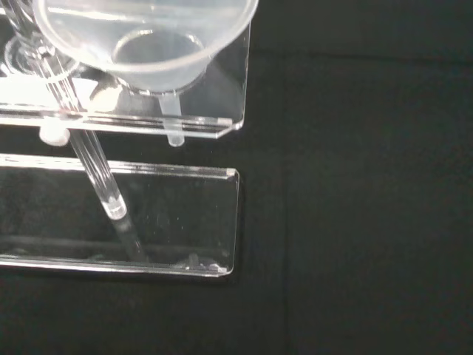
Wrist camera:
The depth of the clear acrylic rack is 214 millimetres.
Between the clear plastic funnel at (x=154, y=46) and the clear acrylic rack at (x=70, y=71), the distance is 41 millimetres.
